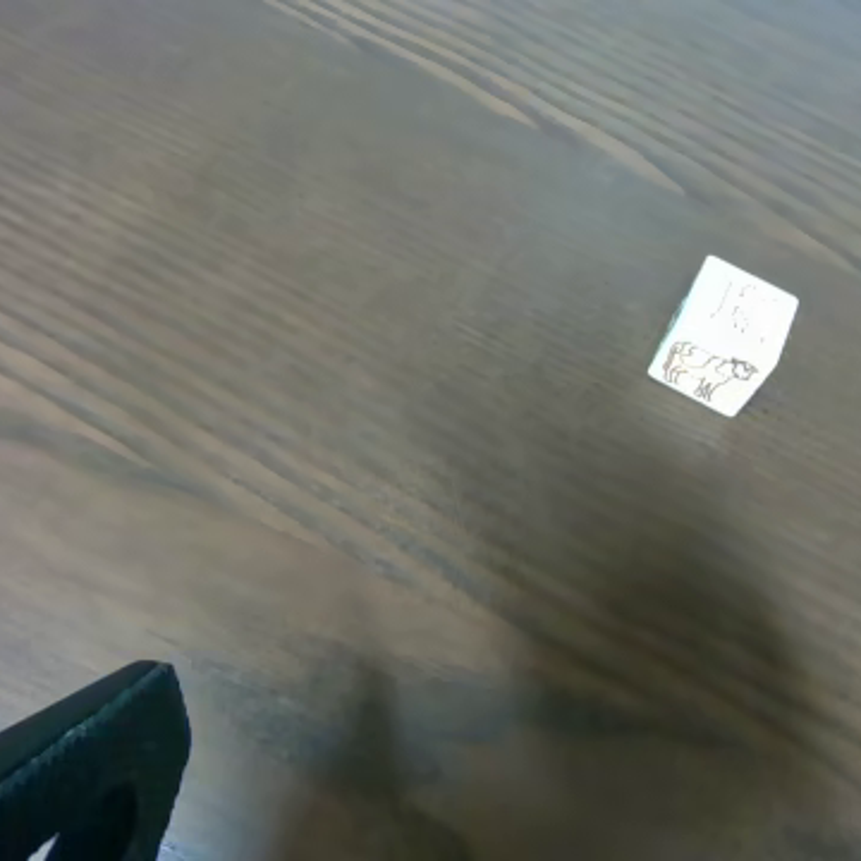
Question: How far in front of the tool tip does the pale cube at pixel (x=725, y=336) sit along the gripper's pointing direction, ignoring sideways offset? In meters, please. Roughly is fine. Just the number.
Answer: 0.14

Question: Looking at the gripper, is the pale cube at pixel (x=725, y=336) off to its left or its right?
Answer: right

